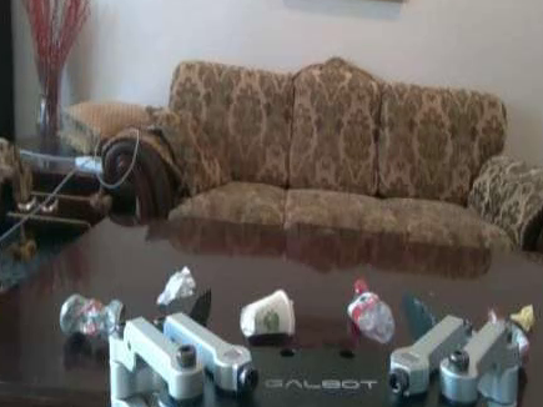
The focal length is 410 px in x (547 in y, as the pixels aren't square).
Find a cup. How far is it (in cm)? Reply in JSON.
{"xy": [267, 313], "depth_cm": 80.8}
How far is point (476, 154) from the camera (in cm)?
235.2
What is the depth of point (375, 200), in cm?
226.4
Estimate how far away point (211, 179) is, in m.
2.079
